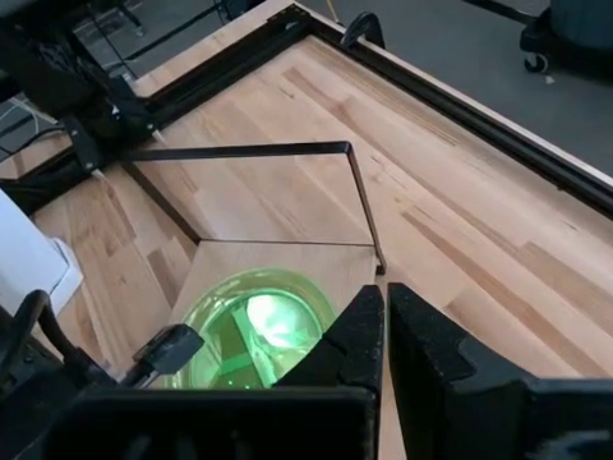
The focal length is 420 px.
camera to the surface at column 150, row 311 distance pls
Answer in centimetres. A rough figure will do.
Seen from the camera, the surface at column 150, row 311 lies at a depth of 49 centimetres.
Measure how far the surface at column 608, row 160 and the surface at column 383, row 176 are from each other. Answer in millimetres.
The distance of the surface at column 608, row 160 from the surface at column 383, row 176 is about 1294 millimetres.
